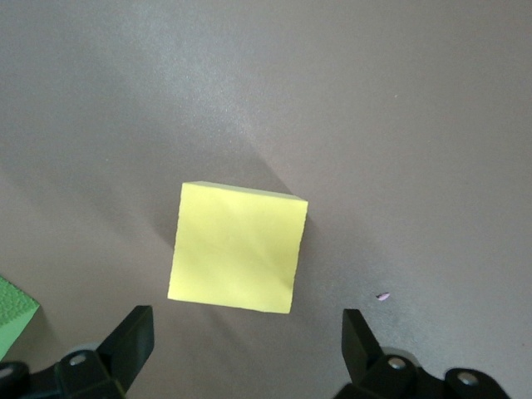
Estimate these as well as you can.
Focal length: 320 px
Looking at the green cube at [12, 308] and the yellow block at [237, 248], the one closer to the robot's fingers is the yellow block.
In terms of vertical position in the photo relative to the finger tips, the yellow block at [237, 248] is further up.
